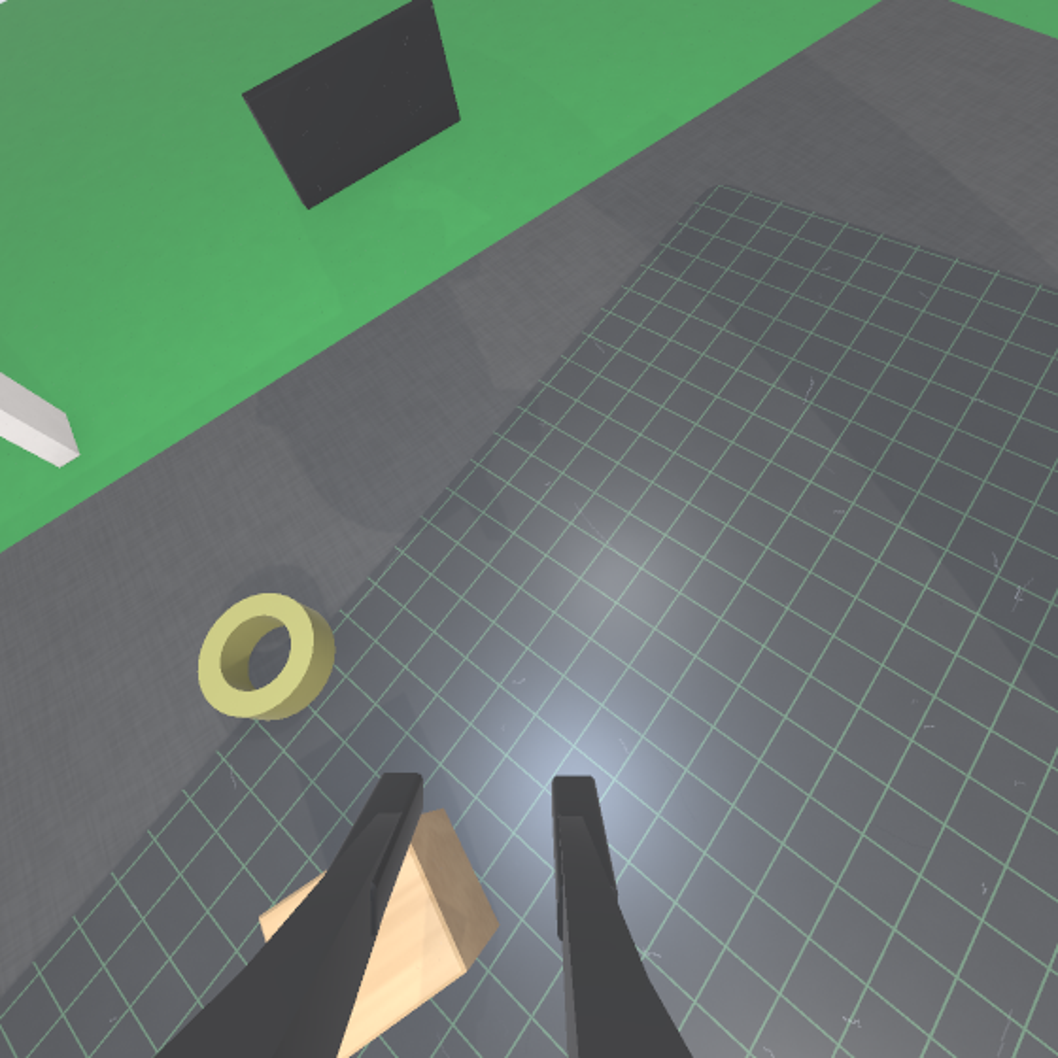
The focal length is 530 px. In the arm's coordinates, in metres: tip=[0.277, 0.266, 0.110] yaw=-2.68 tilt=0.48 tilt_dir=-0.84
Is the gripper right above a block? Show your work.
Block: pixel (414, 930)
Going straight down, the gripper lands at: (546, 778)
Error right in the picture ≈ -0.033 m
Error up in the picture ≈ -0.039 m
Picture right, in the arm's axes = (cos(yaw), sin(yaw)) = (cos(-2.68), sin(-2.68)) = (-0.895, -0.445)
Picture up, in the arm's axes = (-sin(yaw), cos(yaw)) = (0.445, -0.895)
Move = error right × picture right + error up × picture up = -0.033 × (-0.895, -0.445) + (-0.039) × (0.445, -0.895) = (0.012, 0.050) m
Goal = tip + move = (0.277, 0.266) + (0.012, 0.050) = (0.289, 0.316) m
Distance to move = √(0.012² + 0.050²) = 0.051 m
Lined up (within 0.02 m)? 0.051 ≥ 0.02, so no
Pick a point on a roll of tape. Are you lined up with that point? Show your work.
Roll of tape: pixel (238, 647)
Going straight down, the gripper lands at: (546, 778)
Error right in the picture ≈ -0.137 m
Error up in the picture ≈ 0.052 m
Picture right, in the arm's axes = (cos(yaw), sin(yaw)) = (cos(-2.68), sin(-2.68)) = (-0.895, -0.445)
Picture up, in the arm's axes = (-sin(yaw), cos(yaw)) = (0.445, -0.895)
Move = error right × picture right + error up × picture up = -0.137 × (-0.895, -0.445) + 0.052 × (0.445, -0.895) = (0.146, 0.014) m
Goal = tip + move = (0.277, 0.266) + (0.146, 0.014) = (0.423, 0.280) m
Distance to move = √(0.146² + 0.014²) = 0.147 m
Lined up (within 0.02 m)? 0.147 ≥ 0.02, so no
